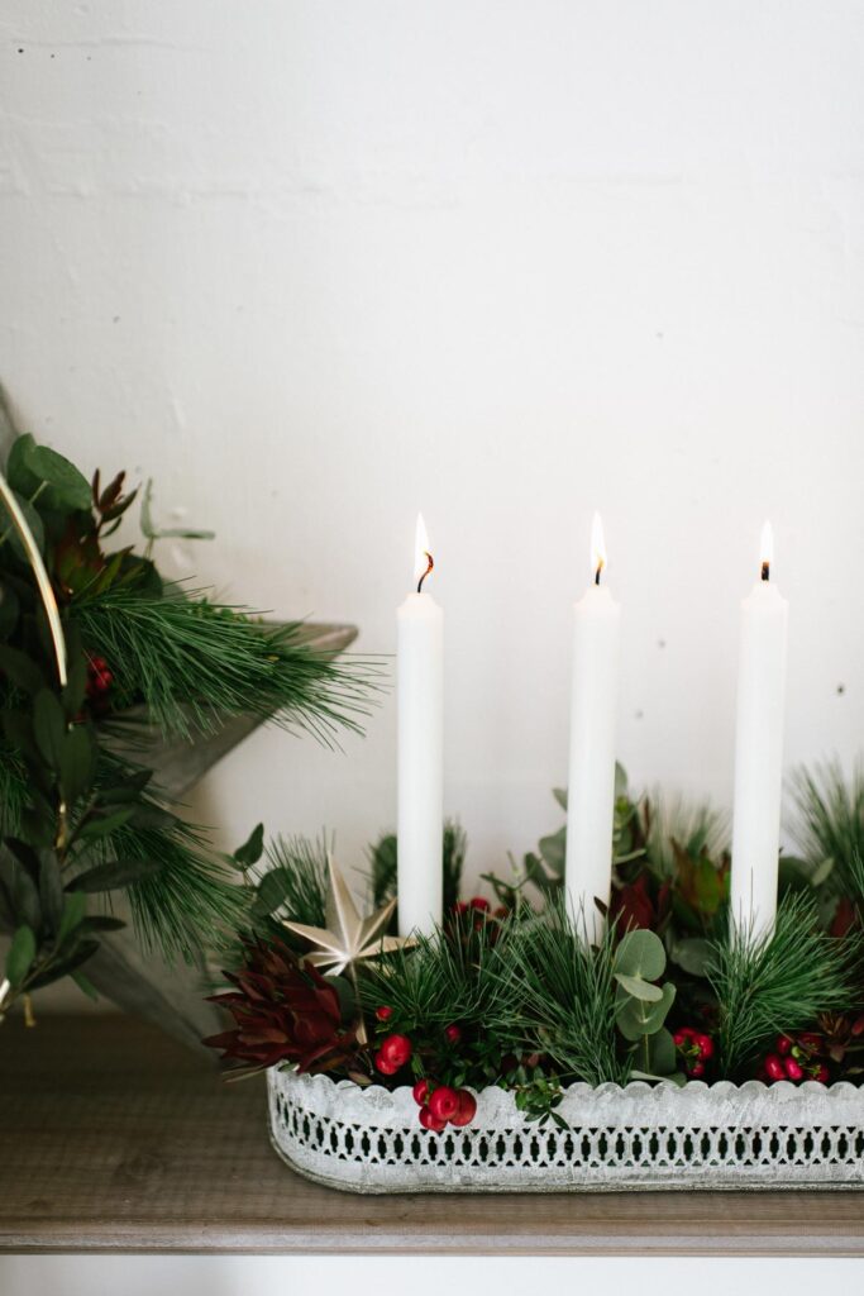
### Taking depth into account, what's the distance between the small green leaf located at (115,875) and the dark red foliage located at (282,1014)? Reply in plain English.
About 4.3 inches.

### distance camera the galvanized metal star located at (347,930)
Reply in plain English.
30.3 inches.

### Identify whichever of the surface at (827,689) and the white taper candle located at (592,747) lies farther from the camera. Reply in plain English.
That's the surface at (827,689).

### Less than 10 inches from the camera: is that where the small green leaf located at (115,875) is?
nope

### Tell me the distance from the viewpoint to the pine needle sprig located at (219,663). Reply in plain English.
I'd say 29.7 inches.

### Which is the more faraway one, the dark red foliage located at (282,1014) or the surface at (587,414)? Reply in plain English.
The farther one is the surface at (587,414).

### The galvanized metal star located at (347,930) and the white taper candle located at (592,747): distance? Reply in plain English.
It comes to 5.8 inches.

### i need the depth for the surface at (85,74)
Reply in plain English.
The surface at (85,74) sits about 33.7 inches away.

